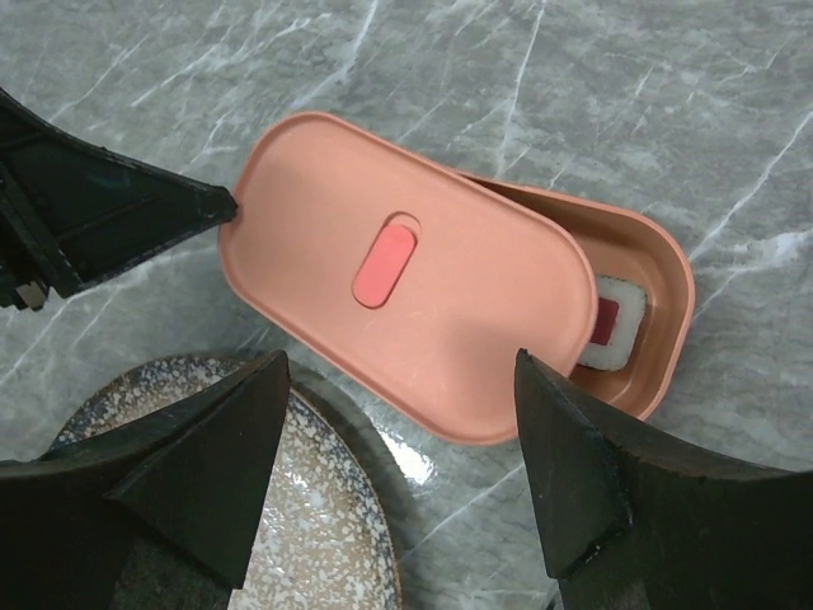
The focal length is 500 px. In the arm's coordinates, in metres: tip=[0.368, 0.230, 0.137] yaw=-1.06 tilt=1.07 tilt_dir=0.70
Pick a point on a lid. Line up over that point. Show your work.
Lid: at (399, 267)
Where the gripper would land: (454, 370)
Error right in the image ≈ -0.024 m
Error up in the image ≈ 0.045 m
Image right, in the arm's axes = (cos(yaw), sin(yaw)) = (cos(-1.06), sin(-1.06)) = (0.489, -0.872)
Image up, in the arm's axes = (-sin(yaw), cos(yaw)) = (0.872, 0.489)
Move = error right × image right + error up × image up = -0.024 × (0.489, -0.872) + 0.045 × (0.872, 0.489) = (0.028, 0.043) m
New position = tip + move = (0.368, 0.230) + (0.028, 0.043) = (0.396, 0.273) m
Distance to move = √(0.028² + 0.043²) = 0.051 m
Lined up before the move (within 0.02 m)? 0.051 ≥ 0.02, so no
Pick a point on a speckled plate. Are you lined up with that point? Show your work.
Speckled plate: at (323, 553)
Where the gripper would land: (454, 370)
Error right in the image ≈ -0.090 m
Error up in the image ≈ -0.097 m
Image right, in the arm's axes = (cos(yaw), sin(yaw)) = (cos(-1.06), sin(-1.06)) = (0.489, -0.872)
Image up, in the arm's axes = (-sin(yaw), cos(yaw)) = (0.872, 0.489)
Move = error right × image right + error up × image up = -0.090 × (0.489, -0.872) + (-0.097) × (0.872, 0.489) = (-0.129, 0.031) m
New position = tip + move = (0.368, 0.230) + (-0.129, 0.031) = (0.239, 0.261) m
Distance to move = √((-0.129)² + 0.031²) = 0.133 m
Lined up (within 0.02 m)? 0.133 ≥ 0.02, so no
